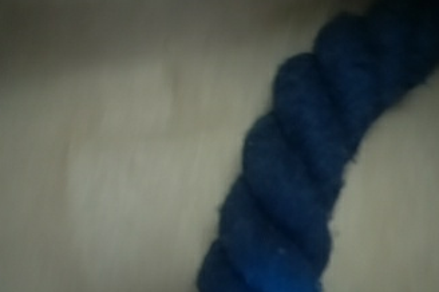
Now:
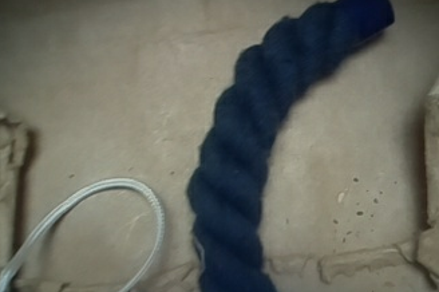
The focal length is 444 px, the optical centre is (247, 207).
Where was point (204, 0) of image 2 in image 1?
[172, 79]
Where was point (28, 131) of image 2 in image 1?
out of view
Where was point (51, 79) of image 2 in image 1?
out of view
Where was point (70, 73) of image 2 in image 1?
out of view
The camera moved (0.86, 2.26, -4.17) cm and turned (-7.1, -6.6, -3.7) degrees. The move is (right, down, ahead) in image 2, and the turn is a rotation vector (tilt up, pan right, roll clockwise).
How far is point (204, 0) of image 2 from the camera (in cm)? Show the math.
In image 1: (172, 79)
Lens distortion: small
Without the rotation = (172, 79) rotated by (7.1, 6.6, 3.7) degrees = (232, 16)
Parallax in x = 232 - 204 = 28 px
Pixels from centre = 232 - 247 = -15 px
Depth = (focal length * move right - pixels from centre * move ahead) / parallax = (444 * 0.86 - (-15) * (-4.17)) / 28 = (381.84 - 62.55) / 28 = 319.29 / 28 = 11.4 cm
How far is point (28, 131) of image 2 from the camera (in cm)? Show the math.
In image 1: out of view, so can't triangulate
Estimated depth: about 10.9 cm
